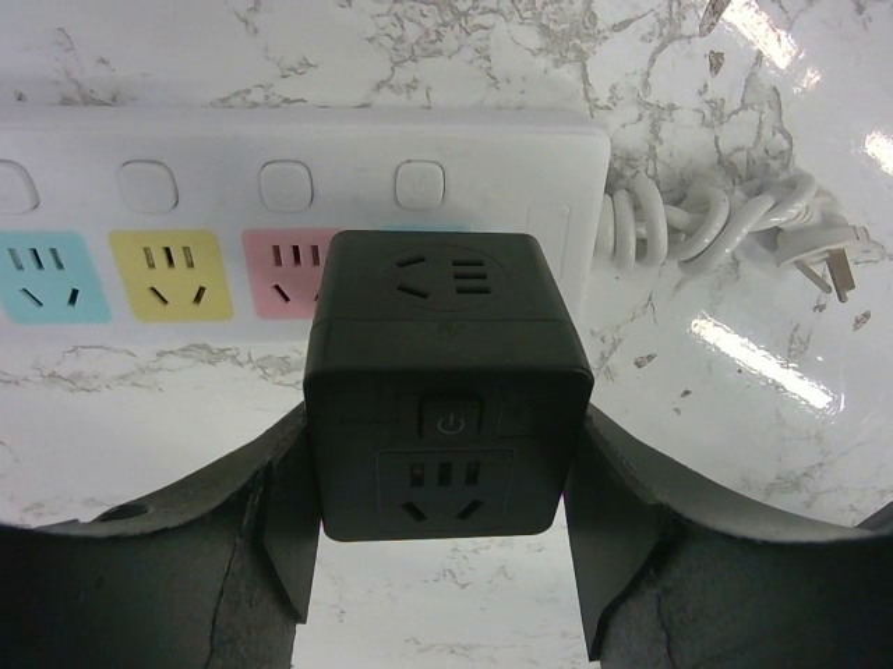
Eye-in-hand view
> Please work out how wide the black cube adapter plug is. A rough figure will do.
Approx. 6 centimetres.
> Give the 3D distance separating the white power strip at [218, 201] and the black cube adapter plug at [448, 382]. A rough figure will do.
Approx. 11 centimetres.
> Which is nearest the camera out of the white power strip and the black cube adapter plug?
The black cube adapter plug.
